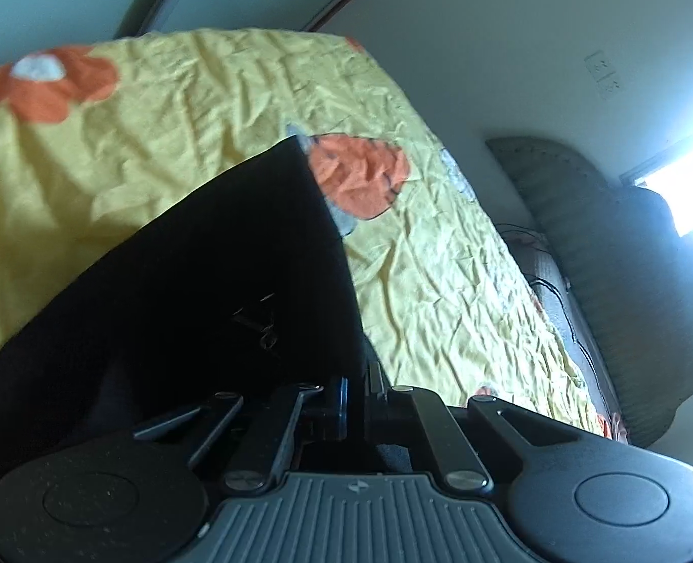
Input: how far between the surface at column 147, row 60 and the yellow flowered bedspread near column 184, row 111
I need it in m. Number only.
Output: 0.050
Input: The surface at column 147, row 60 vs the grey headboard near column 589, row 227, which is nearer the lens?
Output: surface at column 147, row 60
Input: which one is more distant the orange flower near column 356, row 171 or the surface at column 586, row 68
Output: surface at column 586, row 68
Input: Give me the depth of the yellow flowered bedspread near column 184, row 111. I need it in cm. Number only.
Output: 20.6
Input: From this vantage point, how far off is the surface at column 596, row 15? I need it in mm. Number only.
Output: 838
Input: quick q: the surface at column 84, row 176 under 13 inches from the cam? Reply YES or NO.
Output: YES
